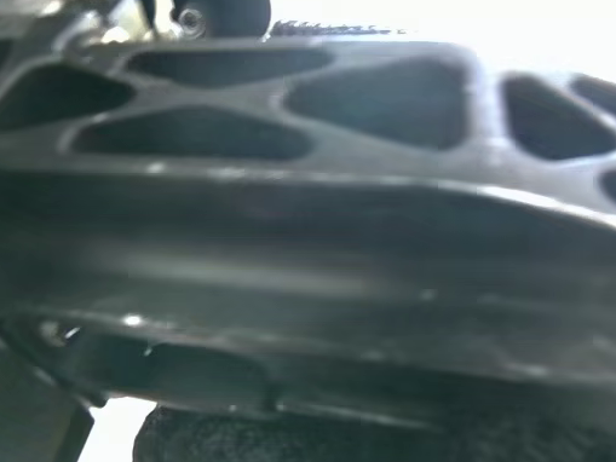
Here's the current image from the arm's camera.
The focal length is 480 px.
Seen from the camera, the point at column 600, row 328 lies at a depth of 5.0 centimetres.
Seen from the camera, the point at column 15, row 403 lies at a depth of 6.3 centimetres.
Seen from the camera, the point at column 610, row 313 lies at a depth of 5.1 centimetres.
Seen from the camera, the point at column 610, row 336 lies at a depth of 4.9 centimetres.
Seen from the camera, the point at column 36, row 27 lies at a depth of 6.0 centimetres.
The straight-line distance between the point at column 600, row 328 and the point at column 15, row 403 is 7.2 centimetres.
